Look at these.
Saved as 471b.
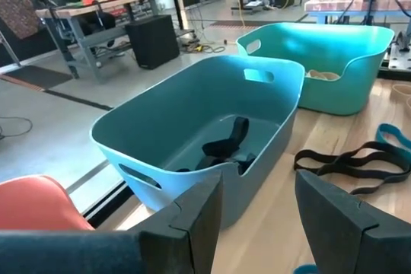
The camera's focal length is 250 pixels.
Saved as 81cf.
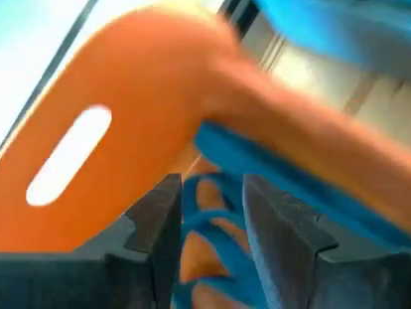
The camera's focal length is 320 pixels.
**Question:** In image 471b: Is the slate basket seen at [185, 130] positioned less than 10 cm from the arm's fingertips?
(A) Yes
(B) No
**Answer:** (B) No

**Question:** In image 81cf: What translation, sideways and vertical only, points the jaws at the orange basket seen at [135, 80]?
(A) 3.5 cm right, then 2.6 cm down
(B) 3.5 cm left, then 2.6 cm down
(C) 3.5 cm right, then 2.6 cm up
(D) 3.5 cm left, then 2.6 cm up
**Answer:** (D) 3.5 cm left, then 2.6 cm up

